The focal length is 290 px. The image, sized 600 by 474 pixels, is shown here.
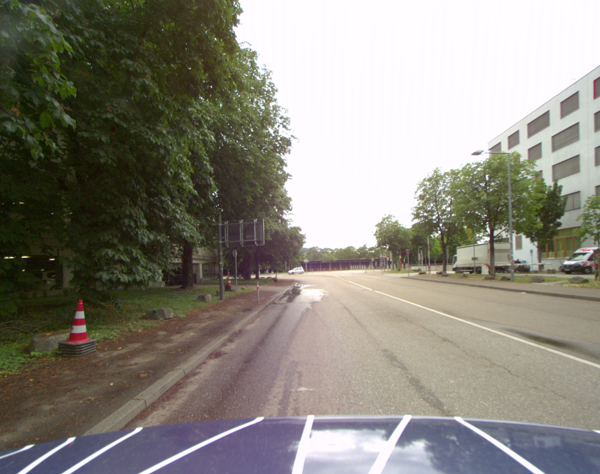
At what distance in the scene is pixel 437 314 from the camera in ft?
29.8

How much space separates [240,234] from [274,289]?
10.1 meters

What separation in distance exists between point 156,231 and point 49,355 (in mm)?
4706

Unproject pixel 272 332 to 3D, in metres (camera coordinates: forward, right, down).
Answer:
(7.48, -0.72, 2.58)

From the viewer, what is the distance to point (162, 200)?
899 cm

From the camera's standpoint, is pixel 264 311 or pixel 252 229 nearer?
pixel 264 311

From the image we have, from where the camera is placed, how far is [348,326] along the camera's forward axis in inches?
315

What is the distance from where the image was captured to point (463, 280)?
69.6ft

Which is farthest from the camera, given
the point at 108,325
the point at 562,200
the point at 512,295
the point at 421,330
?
the point at 562,200

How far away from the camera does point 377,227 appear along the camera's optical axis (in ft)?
180

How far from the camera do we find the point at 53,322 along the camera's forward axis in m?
7.77

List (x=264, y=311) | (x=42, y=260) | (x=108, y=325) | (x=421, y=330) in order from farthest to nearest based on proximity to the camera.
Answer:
1. (x=264, y=311)
2. (x=42, y=260)
3. (x=108, y=325)
4. (x=421, y=330)

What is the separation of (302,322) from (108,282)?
205 inches

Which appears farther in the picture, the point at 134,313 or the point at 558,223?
the point at 558,223

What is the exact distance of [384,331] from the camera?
7173 millimetres

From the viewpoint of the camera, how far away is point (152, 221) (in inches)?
353

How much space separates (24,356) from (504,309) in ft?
42.4

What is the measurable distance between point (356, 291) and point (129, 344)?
15.0 metres

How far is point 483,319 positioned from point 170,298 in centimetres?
1359

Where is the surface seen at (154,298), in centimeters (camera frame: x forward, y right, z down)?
(1423, -717, 308)

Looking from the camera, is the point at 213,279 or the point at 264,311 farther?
the point at 213,279

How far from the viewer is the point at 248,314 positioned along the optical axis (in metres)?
10.3

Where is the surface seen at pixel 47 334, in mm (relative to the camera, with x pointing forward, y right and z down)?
(6355, -5567, 2172)
